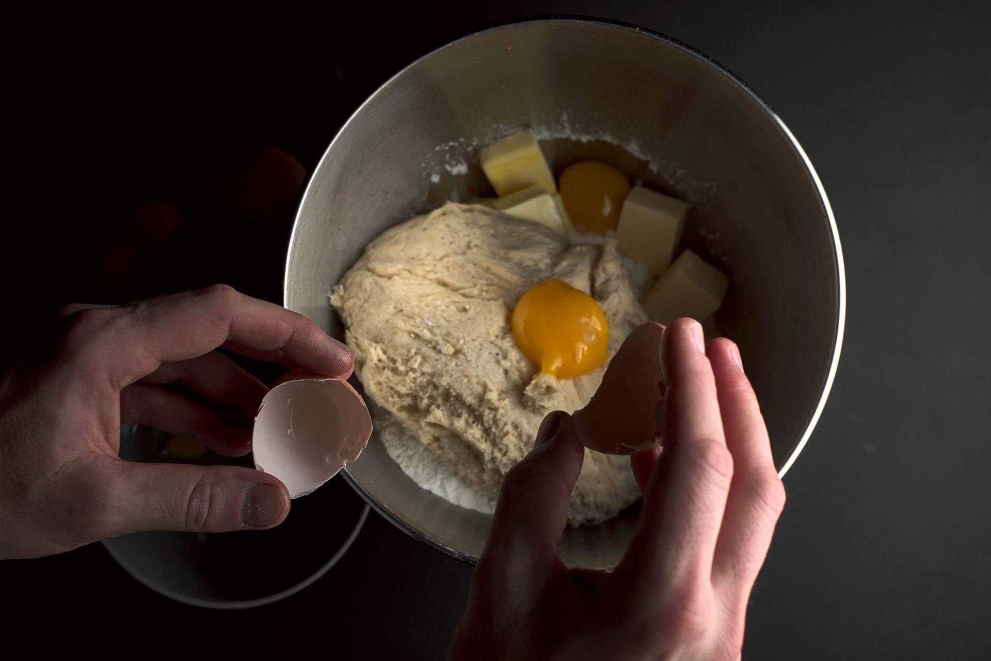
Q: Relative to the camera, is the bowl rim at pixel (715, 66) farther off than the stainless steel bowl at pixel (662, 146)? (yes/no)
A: no
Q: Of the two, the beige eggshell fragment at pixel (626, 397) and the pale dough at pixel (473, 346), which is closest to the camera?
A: the beige eggshell fragment
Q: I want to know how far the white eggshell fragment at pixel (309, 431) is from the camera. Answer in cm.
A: 29.3 centimetres
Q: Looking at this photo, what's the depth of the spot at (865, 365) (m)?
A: 0.387 metres
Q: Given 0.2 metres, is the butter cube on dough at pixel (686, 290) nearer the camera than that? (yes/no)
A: no
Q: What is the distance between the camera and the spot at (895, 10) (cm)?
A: 39.4 centimetres
